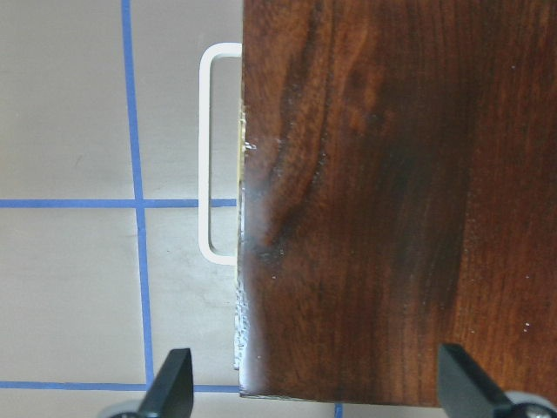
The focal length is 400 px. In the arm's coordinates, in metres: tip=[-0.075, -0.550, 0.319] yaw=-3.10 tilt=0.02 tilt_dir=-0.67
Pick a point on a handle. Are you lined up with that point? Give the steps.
Handle: at (227, 48)
Going straight down, the gripper lands at: (303, 279)
Offset right in the image ≈ -0.051 m
Offset up in the image ≈ 0.162 m
Image right, in the arm's axes = (cos(yaw), sin(yaw)) = (cos(-3.10), sin(-3.10)) = (-0.999, -0.042)
Image up, in the arm's axes = (-sin(yaw), cos(yaw)) = (0.042, -0.999)
Move = offset right × image right + offset up × image up = -0.051 × (-0.999, -0.042) + 0.162 × (0.042, -0.999) = (0.058, -0.160) m
New position = tip + move = (-0.075, -0.550) + (0.058, -0.160) = (-0.017, -0.710) m
Length of the move = √(0.058² + (-0.160)²) = 0.170 m
Lined up (within 0.02 m)? 0.170 ≥ 0.02, so no
